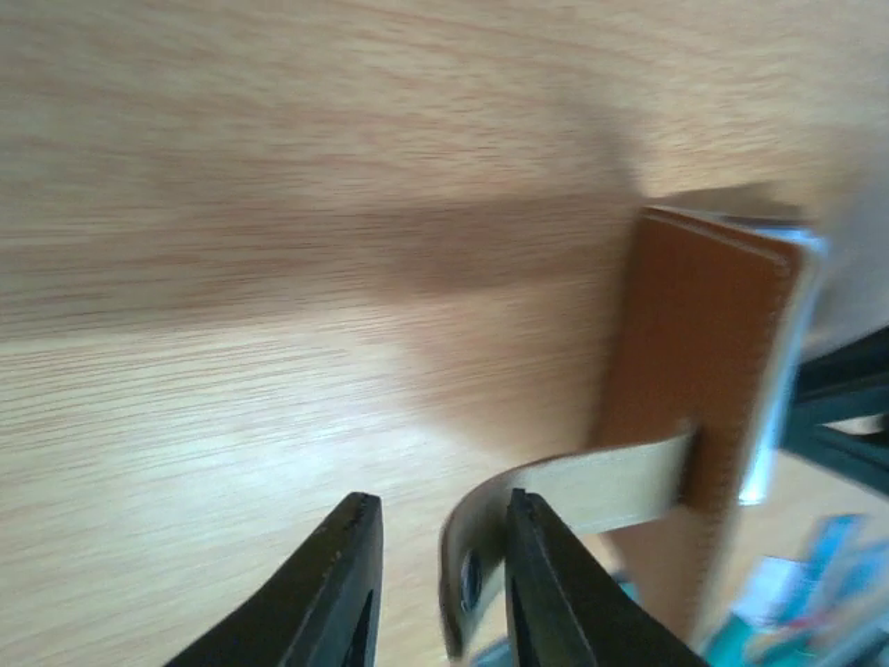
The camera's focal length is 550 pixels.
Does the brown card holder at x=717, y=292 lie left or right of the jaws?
Right, no doubt.
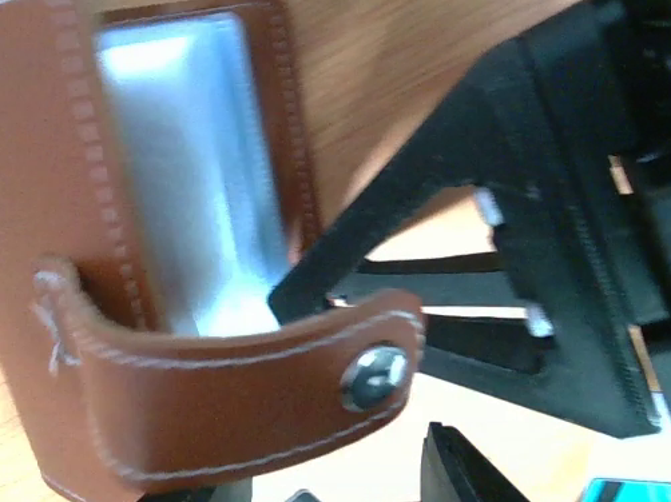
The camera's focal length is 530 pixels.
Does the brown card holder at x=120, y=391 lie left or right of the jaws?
Left, no doubt.
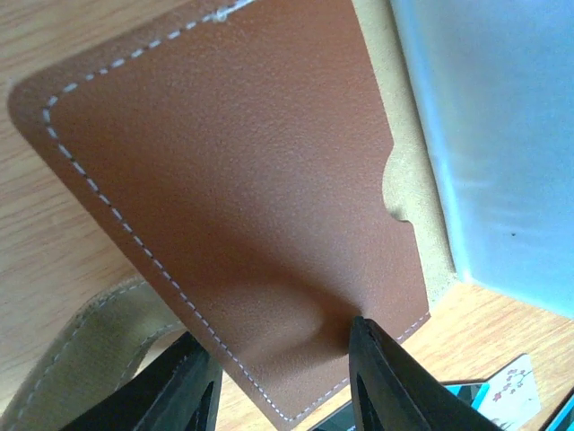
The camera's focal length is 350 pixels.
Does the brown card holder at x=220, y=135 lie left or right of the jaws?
Left, no doubt.
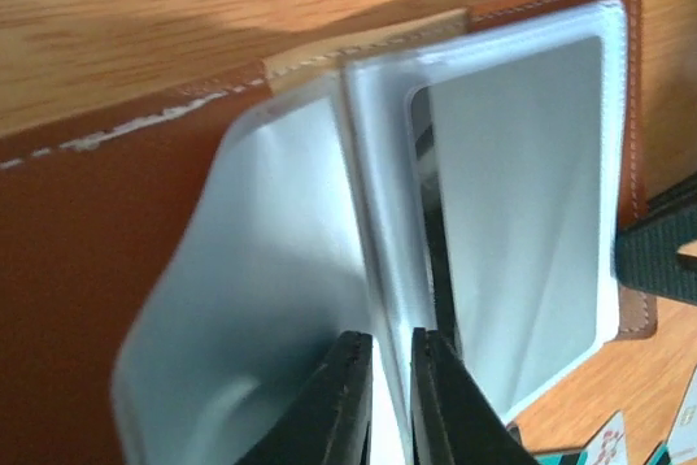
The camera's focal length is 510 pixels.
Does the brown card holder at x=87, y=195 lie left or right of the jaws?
Left, no doubt.
